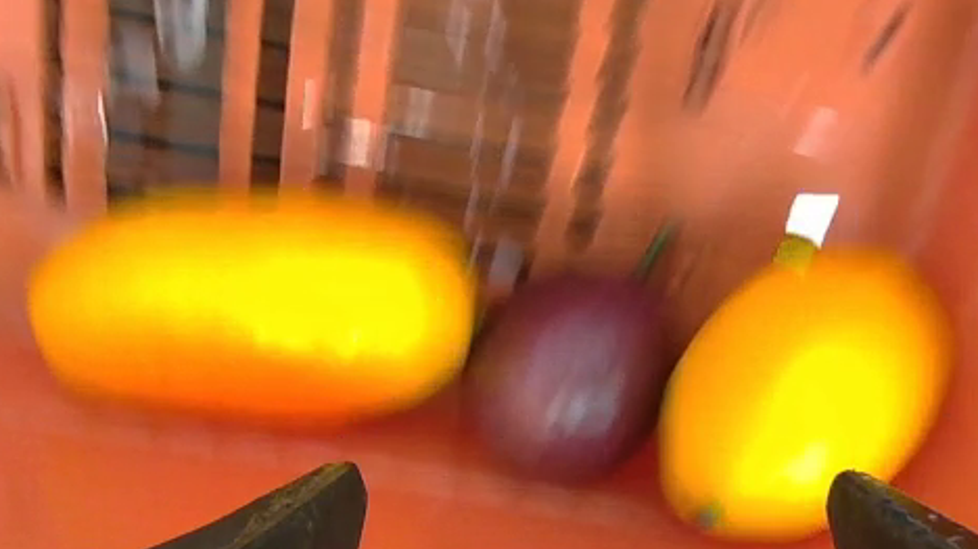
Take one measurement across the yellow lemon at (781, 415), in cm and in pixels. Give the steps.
True size ~ 9.2 cm
Edges: (681, 516), (919, 278)
Apparent size = sqrt((919 - 681)**2 + (516 - 278)**2) = 337 px
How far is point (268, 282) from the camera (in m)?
0.203
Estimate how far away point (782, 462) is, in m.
0.203
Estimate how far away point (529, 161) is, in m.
0.245
